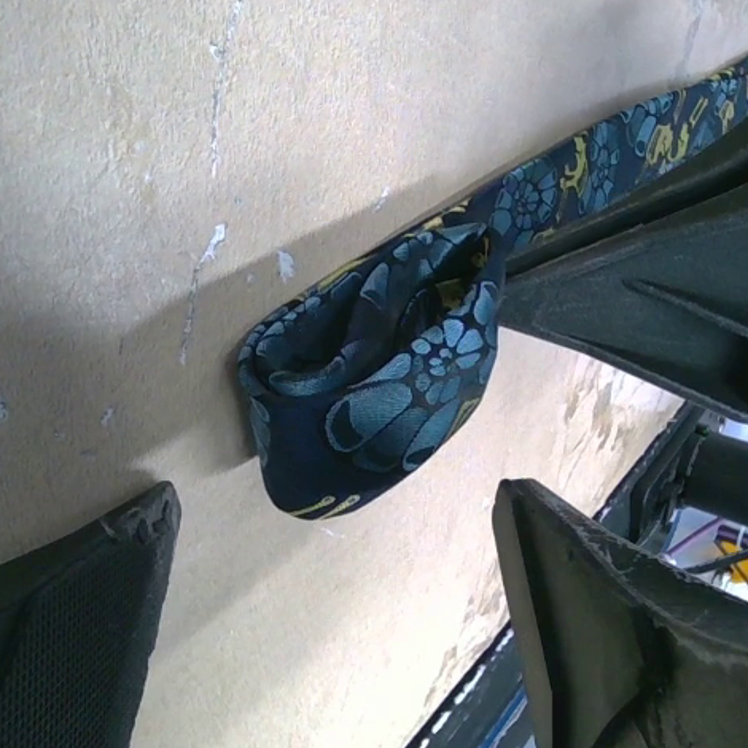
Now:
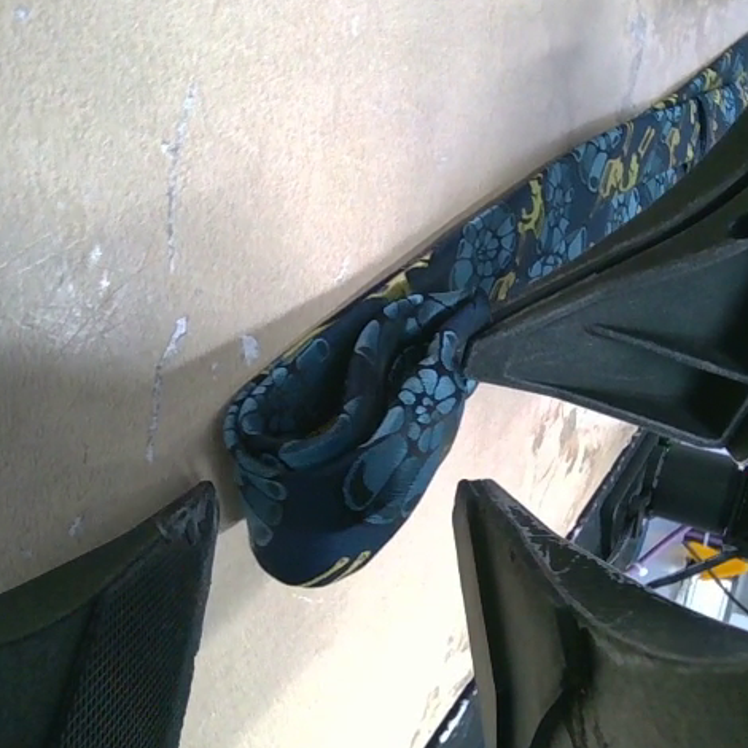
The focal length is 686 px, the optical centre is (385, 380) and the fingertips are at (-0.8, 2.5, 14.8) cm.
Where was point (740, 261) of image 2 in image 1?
out of view
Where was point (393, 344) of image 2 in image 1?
[407, 289]
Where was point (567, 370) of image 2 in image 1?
[601, 325]
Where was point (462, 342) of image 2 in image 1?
[499, 292]
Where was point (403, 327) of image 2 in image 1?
[416, 270]
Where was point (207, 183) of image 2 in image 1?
[252, 91]
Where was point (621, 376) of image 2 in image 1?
[658, 338]
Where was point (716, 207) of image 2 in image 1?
out of view
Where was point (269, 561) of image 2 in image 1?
[269, 482]
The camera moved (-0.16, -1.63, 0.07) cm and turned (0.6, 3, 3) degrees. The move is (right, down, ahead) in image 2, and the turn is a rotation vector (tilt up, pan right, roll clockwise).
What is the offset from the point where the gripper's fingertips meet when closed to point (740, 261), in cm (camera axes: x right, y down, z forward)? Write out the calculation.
Same point in image 1: out of view, so can't triangulate
Estimated depth: about 17.7 cm
Right of the camera = (x - centre x) * depth / focal length = (740 - 385) * 17.7 / 686 = 9.2 cm
Down from the camera = (y - centre y) * depth / focal length = (261 - 380) * 17.7 / 686 = -3.1 cm
From the fingertips = (right, down, depth) - fingertips = (9.2, -3.1, 17.7) - (-0.8, 2.5, 14.8) = (10.0, -5.6, 2.9) cm
Would the fingertips close on that exact spot? no
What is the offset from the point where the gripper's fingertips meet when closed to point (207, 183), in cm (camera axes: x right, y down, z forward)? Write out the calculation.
Same point in image 1: (252, 91)
Lens distortion: small
Without the rotation = (252, 91) rotated by (-0.6, -3, -3) degrees = (200, 104)
Parallax in y = 104 - 183 = -79 px
Pixels from centre = 104 - 380 = -276 px
Depth = (focal length * move down - pixels from centre * move ahead) / parallax = (686 * (-1.63) - (-276) * 0.07) / (-79) = (-1118.18 - (-19.32)) / (-79) = -1098.86 / (-79) = 13.9 cm
Right of the camera = (x - centre x) * depth / focal length = (207 - 385) * 13.9 / 686 = -3.6 cm
Down from the camera = (y - centre y) * depth / focal length = (183 - 380) * 13.9 / 686 = -4.0 cm
From the fingertips = (right, down, depth) - fingertips = (-3.6, -4.0, 13.9) - (-0.8, 2.5, 14.8) = (-2.8, -6.5, -0.9) cm
Would the fingertips close on that exact spot? no
